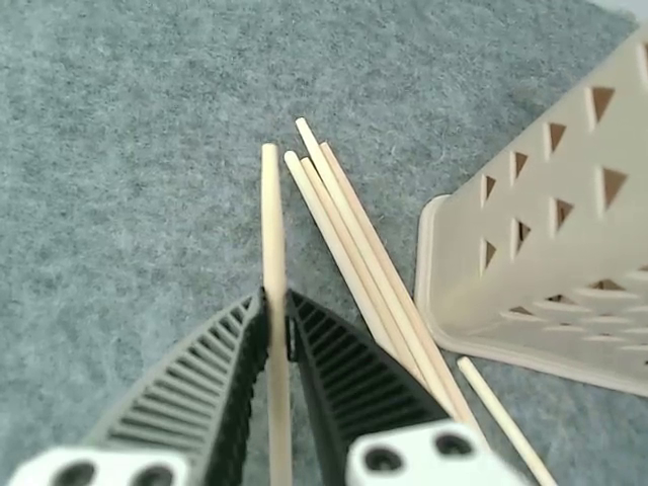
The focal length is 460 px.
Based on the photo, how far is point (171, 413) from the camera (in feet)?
0.28

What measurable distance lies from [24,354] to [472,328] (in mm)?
147

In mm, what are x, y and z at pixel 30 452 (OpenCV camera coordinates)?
(-85, 60, 133)

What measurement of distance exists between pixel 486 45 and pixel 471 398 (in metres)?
0.19

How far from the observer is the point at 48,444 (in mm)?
134

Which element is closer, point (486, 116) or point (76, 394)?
point (76, 394)

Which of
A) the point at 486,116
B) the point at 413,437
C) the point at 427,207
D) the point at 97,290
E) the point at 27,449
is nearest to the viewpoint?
the point at 413,437

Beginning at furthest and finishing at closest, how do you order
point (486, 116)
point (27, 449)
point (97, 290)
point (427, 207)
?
point (486, 116), point (427, 207), point (97, 290), point (27, 449)

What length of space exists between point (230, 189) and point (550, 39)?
218 millimetres

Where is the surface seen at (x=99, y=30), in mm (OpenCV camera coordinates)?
(-94, -90, 193)

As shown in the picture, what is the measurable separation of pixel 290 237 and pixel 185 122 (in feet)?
0.21

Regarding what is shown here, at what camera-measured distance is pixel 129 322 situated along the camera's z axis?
0.500ft

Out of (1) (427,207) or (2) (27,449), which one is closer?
(2) (27,449)

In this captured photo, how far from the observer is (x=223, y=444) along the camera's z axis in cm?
8.1

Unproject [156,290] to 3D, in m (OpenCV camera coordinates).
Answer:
(-0.058, 0.015, 0.159)

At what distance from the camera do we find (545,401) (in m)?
0.18

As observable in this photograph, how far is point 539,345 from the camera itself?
165mm

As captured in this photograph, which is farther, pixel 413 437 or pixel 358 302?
pixel 358 302

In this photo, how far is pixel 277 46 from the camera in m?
0.21

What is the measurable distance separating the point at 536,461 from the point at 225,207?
14.9 centimetres

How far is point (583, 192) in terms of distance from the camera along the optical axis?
0.361 feet

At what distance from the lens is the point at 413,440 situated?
0.07 metres

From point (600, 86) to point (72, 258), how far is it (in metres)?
0.17
